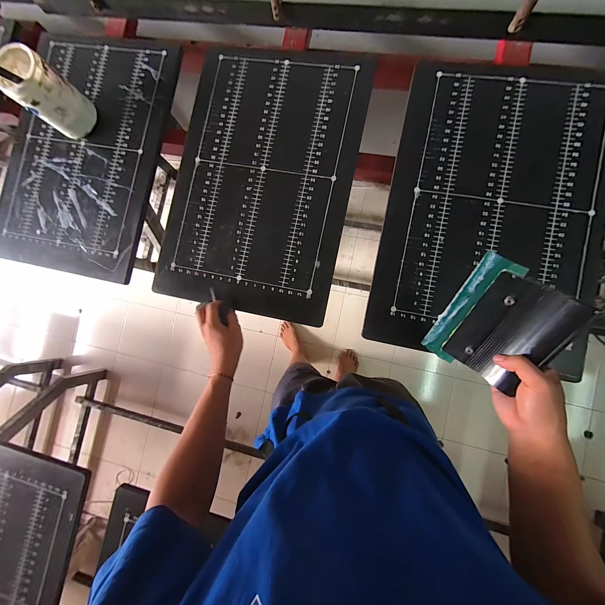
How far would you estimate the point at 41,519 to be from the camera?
2.022ft

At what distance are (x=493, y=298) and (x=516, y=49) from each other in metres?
0.61

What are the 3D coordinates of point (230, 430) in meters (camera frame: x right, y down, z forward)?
(-0.410, 0.724, 1.466)

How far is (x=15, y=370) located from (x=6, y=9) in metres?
1.63

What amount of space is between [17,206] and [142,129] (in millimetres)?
382

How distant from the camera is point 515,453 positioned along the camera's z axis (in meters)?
0.33

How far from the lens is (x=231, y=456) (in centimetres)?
144.9

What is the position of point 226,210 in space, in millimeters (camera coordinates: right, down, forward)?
(-172, -207, 585)

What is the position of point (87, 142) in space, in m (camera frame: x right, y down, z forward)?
(-0.536, -0.398, 0.645)

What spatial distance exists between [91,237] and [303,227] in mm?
520

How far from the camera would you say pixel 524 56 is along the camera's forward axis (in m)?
0.56

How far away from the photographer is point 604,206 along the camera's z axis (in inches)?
19.15

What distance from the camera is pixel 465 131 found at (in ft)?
1.75

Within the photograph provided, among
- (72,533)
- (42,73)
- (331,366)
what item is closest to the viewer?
(42,73)

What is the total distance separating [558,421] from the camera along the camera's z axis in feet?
0.97

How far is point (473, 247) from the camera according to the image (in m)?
0.52

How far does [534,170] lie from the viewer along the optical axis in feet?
1.71

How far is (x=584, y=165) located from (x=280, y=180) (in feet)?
1.97

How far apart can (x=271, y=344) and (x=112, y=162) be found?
105.1cm

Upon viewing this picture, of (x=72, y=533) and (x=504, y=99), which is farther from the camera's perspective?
(x=72, y=533)

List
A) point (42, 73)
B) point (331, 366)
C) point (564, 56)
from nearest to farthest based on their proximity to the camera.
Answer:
point (42, 73) < point (564, 56) < point (331, 366)

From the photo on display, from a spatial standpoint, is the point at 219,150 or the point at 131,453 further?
the point at 131,453

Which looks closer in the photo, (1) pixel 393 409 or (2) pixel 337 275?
(1) pixel 393 409
